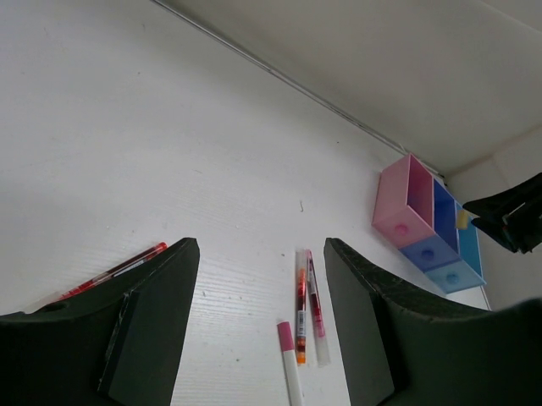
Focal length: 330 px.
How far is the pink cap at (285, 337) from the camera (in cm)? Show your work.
True span ≈ 3.0 cm
Opposite edges: (282, 322), (288, 350)
Apparent span = √((288 - 282)² + (350 - 322)²) = 29 px
Distance = focal length · true span / apparent span = 330 · 3.0 / 29 = 34.1 cm
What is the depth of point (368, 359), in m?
0.08
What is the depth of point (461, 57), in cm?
62.6
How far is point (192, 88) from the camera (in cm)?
45.6
